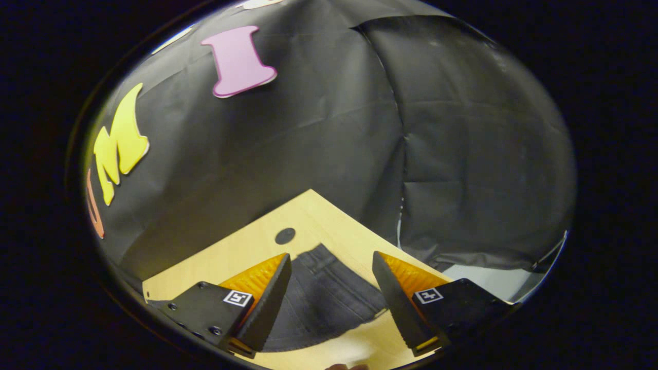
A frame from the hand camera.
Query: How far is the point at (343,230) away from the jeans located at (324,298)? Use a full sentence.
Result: The jeans located at (324,298) lies at a distance from the point at (343,230) of about 15.3 centimeters.
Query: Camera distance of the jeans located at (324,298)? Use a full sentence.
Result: The camera is separated from the jeans located at (324,298) by 18.6 centimeters.
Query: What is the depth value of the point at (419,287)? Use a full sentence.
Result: The point at (419,287) sits 7.4 centimeters from the camera.
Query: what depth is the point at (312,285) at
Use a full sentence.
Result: The point at (312,285) lies at roughly 21.1 centimeters from the camera.
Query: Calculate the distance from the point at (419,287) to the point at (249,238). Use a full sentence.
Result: Measured in 3D, the distance from the point at (419,287) to the point at (249,238) is 40.8 centimeters.
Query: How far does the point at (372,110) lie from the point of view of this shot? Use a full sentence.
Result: The distance between the lens and the point at (372,110) is 46.4 centimeters.
